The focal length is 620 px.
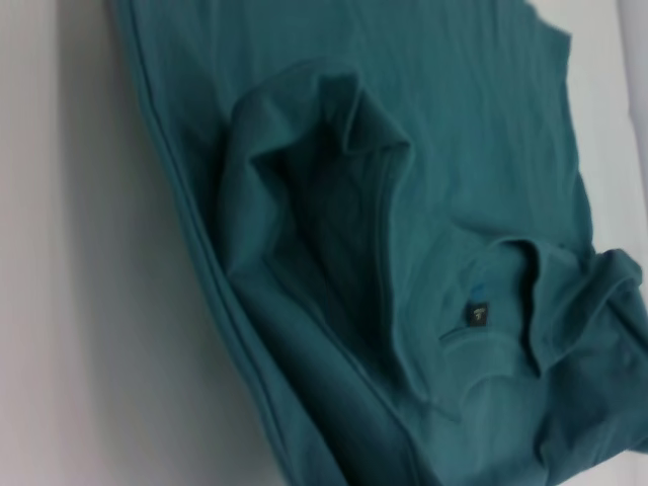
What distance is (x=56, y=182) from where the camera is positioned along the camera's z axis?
0.19m

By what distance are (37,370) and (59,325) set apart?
0.045 ft

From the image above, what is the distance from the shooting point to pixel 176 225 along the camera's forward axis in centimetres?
22.3

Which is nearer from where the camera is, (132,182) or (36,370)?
(36,370)

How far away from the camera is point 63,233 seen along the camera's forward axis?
18.7 cm

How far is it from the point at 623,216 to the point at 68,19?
0.69 metres

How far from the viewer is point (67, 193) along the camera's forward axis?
0.623 feet

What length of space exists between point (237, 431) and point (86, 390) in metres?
0.06

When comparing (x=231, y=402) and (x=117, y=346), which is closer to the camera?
(x=117, y=346)

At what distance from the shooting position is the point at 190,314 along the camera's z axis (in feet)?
0.73

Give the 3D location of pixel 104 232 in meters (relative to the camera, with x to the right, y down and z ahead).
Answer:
(-0.068, -0.005, 0.198)

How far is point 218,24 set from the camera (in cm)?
25.4

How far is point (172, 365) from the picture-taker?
8.38 inches

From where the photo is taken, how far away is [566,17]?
0.66 metres

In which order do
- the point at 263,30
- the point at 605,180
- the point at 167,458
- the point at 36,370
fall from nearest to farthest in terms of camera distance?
the point at 36,370
the point at 167,458
the point at 263,30
the point at 605,180

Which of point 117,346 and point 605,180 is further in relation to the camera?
point 605,180

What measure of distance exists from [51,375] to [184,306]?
5.3 cm

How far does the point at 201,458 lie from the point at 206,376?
0.03m

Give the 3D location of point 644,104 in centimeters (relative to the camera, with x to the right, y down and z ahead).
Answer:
(44.8, -19.5, 85.3)

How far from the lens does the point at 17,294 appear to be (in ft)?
0.57

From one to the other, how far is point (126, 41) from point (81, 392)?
119 mm

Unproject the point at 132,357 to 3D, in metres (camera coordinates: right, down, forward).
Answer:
(-0.060, 0.036, 0.201)

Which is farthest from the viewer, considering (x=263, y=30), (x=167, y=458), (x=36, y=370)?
(x=263, y=30)
